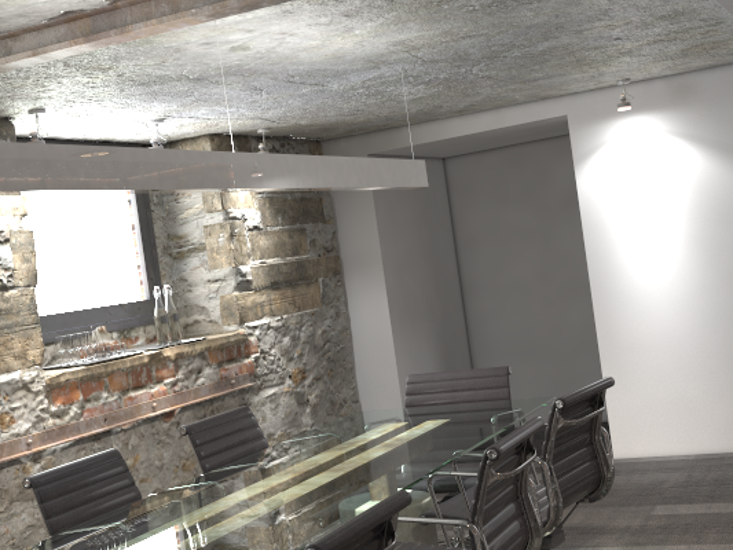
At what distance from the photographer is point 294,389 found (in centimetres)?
700

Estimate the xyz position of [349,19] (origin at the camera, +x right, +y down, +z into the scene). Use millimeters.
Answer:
(-55, -837, 4011)

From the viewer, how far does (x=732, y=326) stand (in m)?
6.85

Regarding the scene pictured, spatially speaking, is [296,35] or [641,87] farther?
[641,87]

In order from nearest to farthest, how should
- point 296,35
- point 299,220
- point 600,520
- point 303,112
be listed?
1. point 296,35
2. point 600,520
3. point 303,112
4. point 299,220

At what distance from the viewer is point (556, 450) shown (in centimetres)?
407

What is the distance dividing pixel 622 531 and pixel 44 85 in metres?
3.13

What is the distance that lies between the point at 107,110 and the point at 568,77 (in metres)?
2.46

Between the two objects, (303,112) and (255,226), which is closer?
(303,112)

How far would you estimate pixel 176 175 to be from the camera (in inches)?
132

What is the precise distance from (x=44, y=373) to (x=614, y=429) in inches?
139

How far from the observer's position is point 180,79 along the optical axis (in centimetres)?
469

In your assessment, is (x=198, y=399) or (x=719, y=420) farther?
(x=719, y=420)

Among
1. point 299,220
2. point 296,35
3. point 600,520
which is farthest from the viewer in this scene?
point 299,220

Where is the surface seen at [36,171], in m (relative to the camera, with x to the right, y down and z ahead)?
(-0.77, -0.24, 2.81)

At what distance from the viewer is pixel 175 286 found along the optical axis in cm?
669

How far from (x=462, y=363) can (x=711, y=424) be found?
2248mm

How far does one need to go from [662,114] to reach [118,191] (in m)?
4.48

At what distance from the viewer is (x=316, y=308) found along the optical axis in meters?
7.41

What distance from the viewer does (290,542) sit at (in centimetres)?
295

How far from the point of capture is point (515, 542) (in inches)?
138

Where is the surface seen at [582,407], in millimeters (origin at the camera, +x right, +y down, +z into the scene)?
(742, 457, 4212)

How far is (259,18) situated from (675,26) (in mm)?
2147
